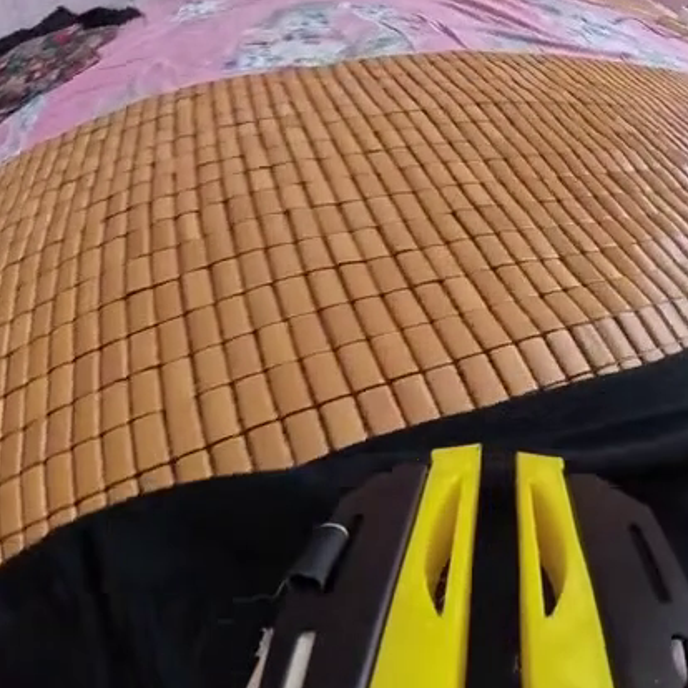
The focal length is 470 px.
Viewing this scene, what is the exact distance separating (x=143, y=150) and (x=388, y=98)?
1.037 feet

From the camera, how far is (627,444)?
27.7 cm

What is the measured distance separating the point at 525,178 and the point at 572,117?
0.208 meters

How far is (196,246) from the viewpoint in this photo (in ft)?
1.447

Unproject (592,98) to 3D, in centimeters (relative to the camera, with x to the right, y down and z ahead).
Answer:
(35.2, -41.2, 63.5)

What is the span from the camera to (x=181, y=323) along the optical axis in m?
0.390

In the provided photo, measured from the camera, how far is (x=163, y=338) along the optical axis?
0.383 meters

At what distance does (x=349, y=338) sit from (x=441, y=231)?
0.496ft

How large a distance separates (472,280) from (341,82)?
17.12 inches

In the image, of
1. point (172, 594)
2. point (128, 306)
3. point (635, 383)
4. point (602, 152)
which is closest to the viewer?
point (172, 594)

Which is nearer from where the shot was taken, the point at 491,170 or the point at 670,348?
the point at 670,348

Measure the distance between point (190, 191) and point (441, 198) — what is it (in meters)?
0.261

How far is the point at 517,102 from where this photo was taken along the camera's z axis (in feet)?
1.988

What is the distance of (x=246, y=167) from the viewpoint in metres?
0.517

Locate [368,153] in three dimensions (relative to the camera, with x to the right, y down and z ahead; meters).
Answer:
(0.017, -0.214, 0.524)

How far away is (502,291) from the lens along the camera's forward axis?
383mm

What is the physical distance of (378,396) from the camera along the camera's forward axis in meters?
0.324

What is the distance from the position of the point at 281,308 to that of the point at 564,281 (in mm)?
244

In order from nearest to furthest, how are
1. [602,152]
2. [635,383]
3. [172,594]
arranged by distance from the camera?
1. [172,594]
2. [635,383]
3. [602,152]

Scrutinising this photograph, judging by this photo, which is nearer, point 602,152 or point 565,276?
point 565,276

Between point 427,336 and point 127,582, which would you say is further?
point 427,336

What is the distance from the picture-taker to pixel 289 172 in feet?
1.651

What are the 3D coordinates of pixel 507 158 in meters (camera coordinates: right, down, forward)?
(0.175, -0.224, 0.517)
